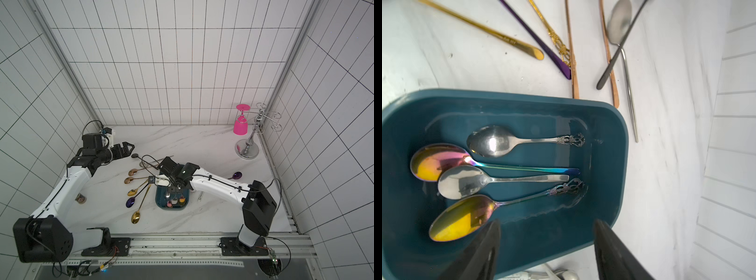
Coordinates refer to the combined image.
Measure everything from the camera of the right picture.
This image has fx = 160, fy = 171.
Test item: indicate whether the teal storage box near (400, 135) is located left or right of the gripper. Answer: left
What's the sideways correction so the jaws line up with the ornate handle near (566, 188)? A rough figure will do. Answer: right by 3 cm
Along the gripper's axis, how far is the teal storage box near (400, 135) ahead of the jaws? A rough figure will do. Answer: approx. 6 cm
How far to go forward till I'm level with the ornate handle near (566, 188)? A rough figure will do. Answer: approx. 12 cm
